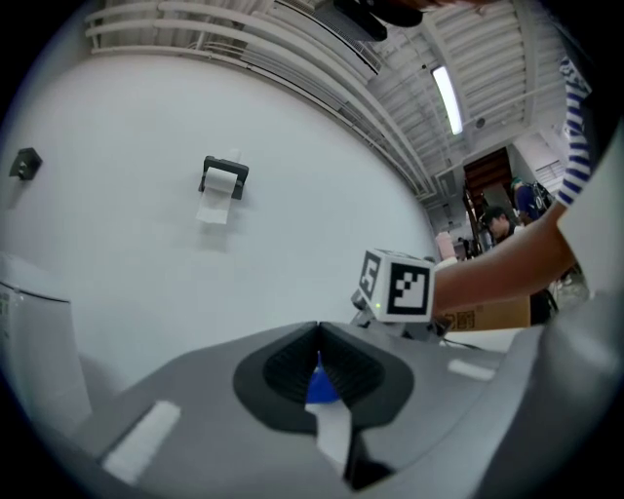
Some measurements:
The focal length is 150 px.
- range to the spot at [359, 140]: 172.1 centimeters
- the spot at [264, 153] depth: 68.6 centimeters
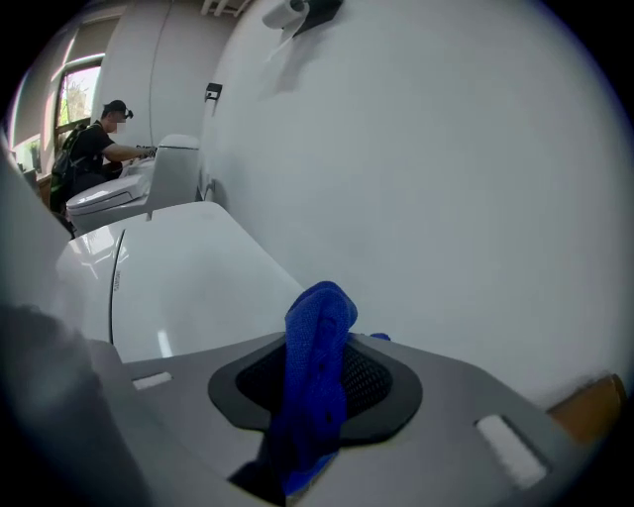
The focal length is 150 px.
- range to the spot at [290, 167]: 29.5 centimeters
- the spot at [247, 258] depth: 17.4 centimeters
